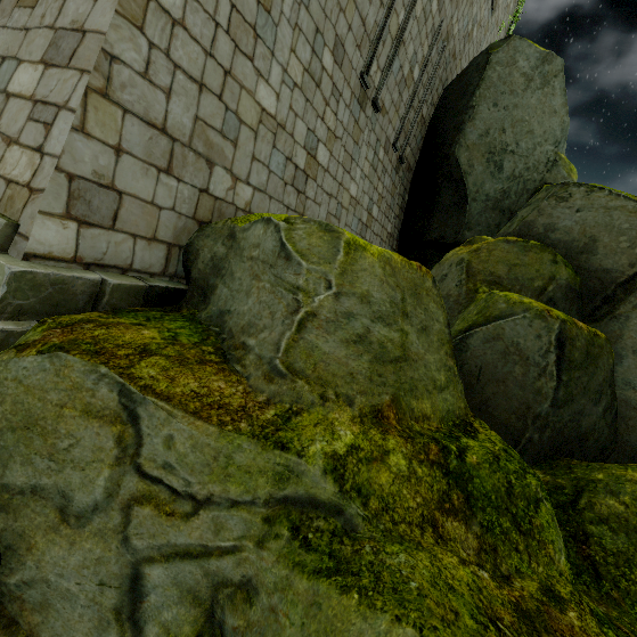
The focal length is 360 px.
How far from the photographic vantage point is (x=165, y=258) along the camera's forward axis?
3953 millimetres

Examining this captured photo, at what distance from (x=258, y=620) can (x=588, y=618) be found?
1.40 metres

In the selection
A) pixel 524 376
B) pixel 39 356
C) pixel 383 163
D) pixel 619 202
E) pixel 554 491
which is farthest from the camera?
pixel 383 163

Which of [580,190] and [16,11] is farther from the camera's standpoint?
[580,190]

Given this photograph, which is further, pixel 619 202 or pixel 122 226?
pixel 619 202

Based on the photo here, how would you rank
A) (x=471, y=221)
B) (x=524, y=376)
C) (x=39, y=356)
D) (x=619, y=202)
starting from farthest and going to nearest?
(x=471, y=221) → (x=619, y=202) → (x=524, y=376) → (x=39, y=356)

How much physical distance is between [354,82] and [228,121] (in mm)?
4212

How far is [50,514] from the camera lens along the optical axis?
165 cm

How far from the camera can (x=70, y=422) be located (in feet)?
5.79

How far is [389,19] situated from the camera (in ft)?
24.5

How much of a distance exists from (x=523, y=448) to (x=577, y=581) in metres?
1.05

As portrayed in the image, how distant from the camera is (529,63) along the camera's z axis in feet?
33.6

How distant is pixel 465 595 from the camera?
137 cm

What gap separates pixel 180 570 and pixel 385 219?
11047 millimetres

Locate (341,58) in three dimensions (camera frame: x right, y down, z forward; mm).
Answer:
(411, -4791, 6497)

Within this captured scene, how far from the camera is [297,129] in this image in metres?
5.76

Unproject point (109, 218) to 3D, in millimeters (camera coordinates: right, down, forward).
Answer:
(-1935, -933, 3263)

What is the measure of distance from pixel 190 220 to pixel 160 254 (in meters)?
0.58

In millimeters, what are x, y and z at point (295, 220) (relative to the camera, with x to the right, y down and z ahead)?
(-170, -717, 2611)

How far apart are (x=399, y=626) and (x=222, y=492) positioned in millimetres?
816

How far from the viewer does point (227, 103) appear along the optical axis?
4.22m

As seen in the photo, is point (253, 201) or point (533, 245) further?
point (253, 201)

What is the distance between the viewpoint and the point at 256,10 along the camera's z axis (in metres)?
4.29
